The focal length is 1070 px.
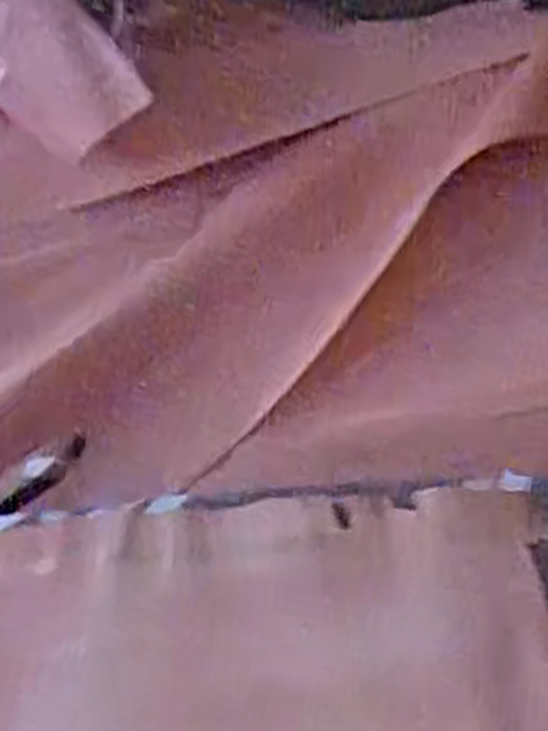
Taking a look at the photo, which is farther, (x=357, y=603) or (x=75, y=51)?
(x=75, y=51)

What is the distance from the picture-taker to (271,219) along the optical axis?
1331 mm

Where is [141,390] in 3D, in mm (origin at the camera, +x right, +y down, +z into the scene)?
(-164, 33, 1345)

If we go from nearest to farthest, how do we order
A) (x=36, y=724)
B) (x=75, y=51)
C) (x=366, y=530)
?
(x=36, y=724), (x=366, y=530), (x=75, y=51)

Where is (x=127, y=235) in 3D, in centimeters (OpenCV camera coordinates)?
(-17.1, -14.9, 128.2)

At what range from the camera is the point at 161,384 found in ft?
4.430

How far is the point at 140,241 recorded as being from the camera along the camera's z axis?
4.203ft

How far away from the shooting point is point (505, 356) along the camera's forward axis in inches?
47.58

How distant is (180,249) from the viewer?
4.232ft

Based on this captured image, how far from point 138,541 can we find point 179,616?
48 mm

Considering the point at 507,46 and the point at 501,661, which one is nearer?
the point at 501,661

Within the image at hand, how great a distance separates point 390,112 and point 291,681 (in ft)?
2.967

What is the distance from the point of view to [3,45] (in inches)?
46.73

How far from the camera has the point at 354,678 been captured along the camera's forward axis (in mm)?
437

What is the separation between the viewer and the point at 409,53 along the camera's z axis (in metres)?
1.220

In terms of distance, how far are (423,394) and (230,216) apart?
0.319 meters

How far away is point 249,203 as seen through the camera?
1.310m

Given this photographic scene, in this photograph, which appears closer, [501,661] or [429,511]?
[501,661]

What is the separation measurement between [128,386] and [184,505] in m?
0.849

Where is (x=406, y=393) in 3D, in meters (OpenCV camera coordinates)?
(0.150, 0.033, 1.213)

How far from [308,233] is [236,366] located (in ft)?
0.614

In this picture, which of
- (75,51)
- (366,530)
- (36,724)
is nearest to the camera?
(36,724)

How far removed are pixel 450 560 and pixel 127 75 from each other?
872 millimetres
